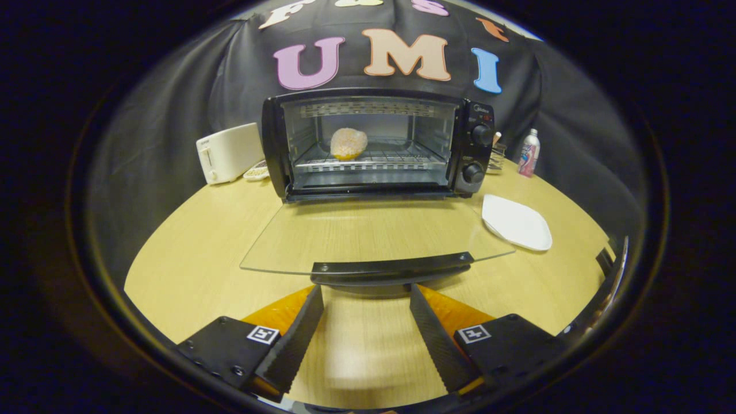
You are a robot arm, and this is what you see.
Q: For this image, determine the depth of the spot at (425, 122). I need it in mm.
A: Roughly 356 mm.
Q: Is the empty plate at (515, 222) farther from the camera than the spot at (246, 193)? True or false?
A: false
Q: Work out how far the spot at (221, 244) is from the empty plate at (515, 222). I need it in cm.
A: roughly 49.3 cm
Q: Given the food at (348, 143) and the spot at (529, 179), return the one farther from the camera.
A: That's the spot at (529, 179).
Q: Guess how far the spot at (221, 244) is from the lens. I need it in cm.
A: The depth is 22.9 cm.
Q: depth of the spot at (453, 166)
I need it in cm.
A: 27.4 cm from the camera.
